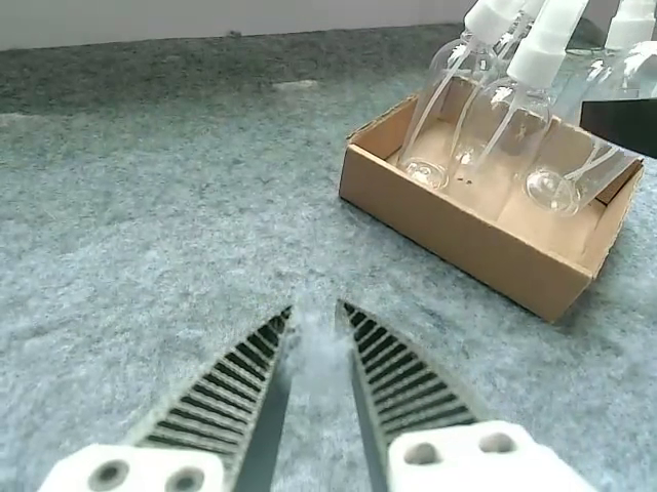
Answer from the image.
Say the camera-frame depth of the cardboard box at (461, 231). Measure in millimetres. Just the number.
262
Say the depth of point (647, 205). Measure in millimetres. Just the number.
360
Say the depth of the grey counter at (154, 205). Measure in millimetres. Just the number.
279
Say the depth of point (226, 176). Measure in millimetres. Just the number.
307
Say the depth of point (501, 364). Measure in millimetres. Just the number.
239
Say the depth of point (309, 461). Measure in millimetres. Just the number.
192
